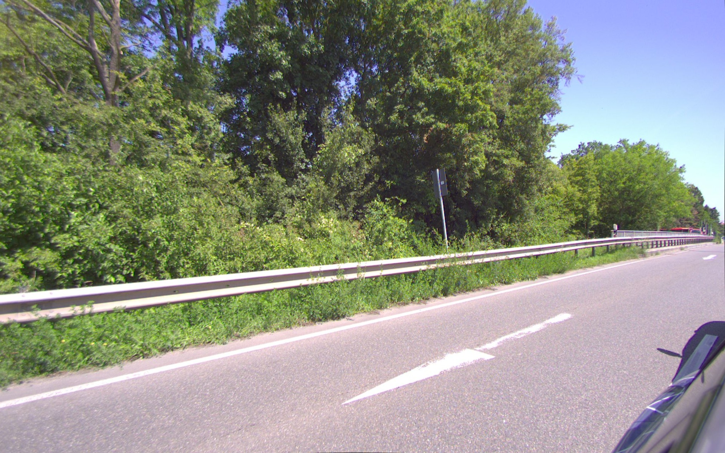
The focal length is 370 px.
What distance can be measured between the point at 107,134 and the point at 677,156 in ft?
244

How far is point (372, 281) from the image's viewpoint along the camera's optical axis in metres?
7.49

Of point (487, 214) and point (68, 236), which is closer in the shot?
point (68, 236)

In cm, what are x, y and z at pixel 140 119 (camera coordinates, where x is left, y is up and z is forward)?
(438, 200, 757)

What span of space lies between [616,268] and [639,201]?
53595mm

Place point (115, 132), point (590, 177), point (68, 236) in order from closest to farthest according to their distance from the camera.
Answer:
point (68, 236) < point (115, 132) < point (590, 177)

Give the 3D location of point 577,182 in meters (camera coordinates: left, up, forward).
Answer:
(-31.94, 5.56, 54.35)

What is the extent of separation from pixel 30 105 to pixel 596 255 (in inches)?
713

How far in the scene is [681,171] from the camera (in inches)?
2239

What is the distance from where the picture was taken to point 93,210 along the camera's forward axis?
6282 millimetres

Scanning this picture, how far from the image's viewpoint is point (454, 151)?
39.5ft

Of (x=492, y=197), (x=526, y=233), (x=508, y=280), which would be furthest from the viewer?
(x=526, y=233)

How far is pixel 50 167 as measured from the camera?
5.25 metres

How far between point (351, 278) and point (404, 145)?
695 cm

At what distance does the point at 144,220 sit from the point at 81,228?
86 centimetres

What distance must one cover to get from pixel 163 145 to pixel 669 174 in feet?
210

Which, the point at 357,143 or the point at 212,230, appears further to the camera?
the point at 357,143

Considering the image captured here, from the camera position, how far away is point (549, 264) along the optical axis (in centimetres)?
1101

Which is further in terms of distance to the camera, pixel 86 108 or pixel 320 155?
pixel 320 155

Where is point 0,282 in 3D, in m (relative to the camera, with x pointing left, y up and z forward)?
(4.75, -0.78, 4.99)

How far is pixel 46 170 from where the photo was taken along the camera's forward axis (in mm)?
5194

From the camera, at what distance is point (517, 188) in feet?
54.4

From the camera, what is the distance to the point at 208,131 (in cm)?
1038
